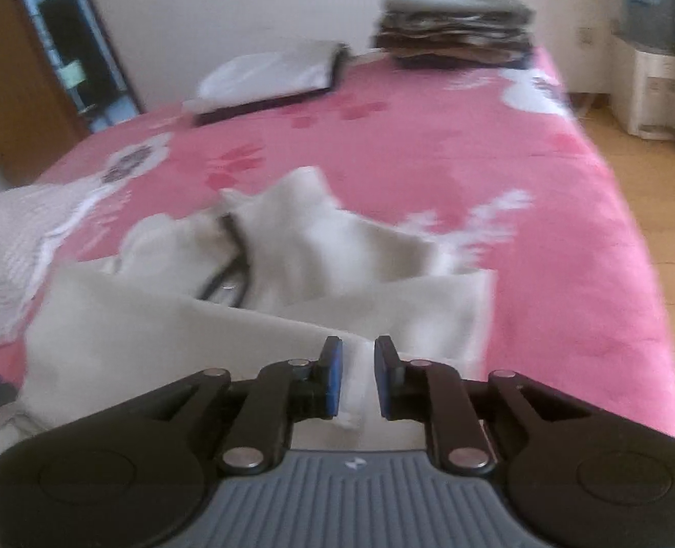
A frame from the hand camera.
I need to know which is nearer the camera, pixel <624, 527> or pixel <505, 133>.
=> Pixel <624, 527>
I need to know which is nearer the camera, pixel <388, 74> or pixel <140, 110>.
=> Pixel <388, 74>
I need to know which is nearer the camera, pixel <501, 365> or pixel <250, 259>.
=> Pixel <501, 365>
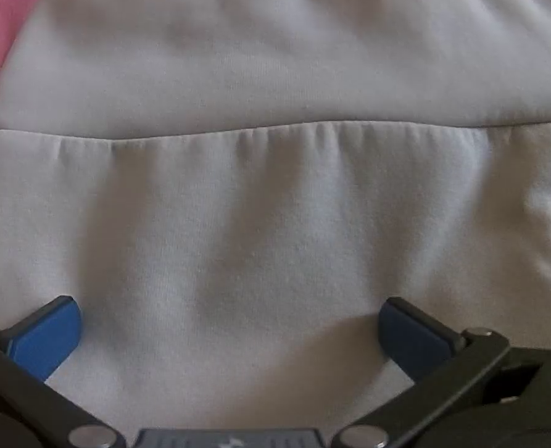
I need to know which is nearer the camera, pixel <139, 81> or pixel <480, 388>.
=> Pixel <480, 388>
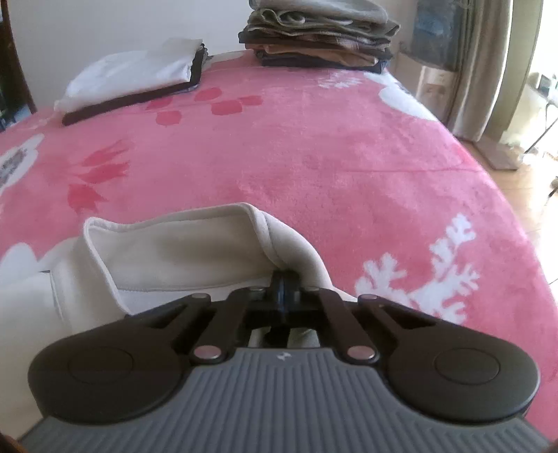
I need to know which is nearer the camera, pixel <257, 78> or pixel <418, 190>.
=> Pixel <418, 190>
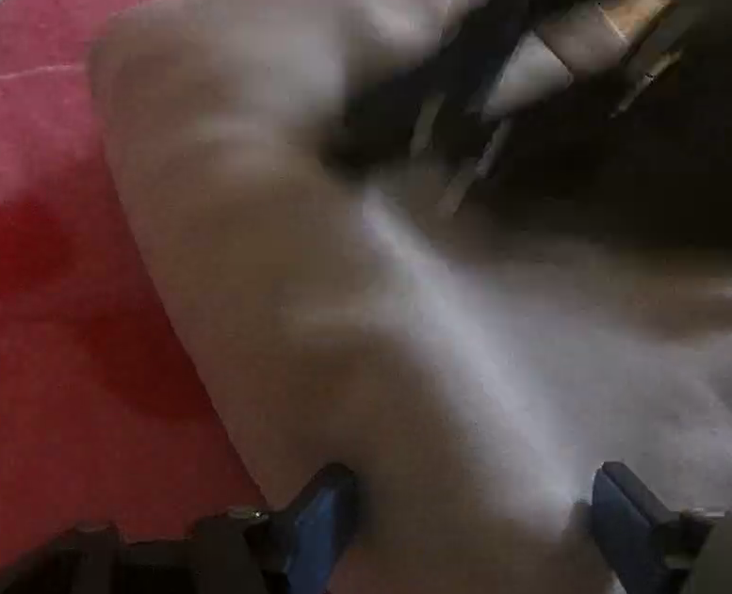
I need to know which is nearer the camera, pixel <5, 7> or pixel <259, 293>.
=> Pixel <259, 293>
